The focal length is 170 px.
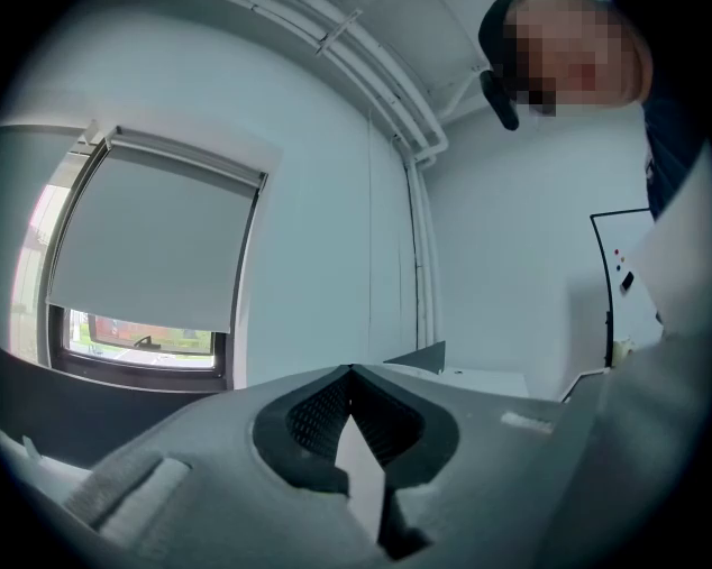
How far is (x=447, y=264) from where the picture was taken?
1278 millimetres

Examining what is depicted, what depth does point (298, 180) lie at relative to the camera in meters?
0.56

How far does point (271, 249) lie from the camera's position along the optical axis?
465 millimetres

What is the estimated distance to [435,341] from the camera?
111.7 centimetres

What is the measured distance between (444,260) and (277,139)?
1350mm

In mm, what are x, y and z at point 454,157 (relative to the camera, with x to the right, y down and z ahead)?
(990, -1282, 1327)

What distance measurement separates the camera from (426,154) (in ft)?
4.31

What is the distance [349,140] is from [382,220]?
0.53m

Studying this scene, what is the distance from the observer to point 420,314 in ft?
3.69

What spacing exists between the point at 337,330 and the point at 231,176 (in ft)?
2.46

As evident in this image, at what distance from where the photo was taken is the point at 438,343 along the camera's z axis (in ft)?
3.31

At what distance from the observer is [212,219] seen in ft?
1.59

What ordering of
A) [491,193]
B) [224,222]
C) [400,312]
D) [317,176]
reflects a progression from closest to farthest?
[224,222]
[317,176]
[400,312]
[491,193]

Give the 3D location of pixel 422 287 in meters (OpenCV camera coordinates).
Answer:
(0.471, 0.024, 1.147)

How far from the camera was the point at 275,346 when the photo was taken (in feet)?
1.45

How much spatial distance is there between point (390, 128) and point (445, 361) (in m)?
2.05

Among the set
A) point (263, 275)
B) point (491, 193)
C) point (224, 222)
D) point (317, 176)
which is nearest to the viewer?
point (263, 275)

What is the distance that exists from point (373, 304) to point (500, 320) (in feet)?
3.13

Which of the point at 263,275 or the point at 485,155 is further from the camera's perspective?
the point at 485,155

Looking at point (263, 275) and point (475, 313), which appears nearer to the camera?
point (263, 275)

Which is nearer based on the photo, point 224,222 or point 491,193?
point 224,222

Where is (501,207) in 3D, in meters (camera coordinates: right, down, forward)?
(1.164, -0.621, 1.039)

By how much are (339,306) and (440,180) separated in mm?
1613
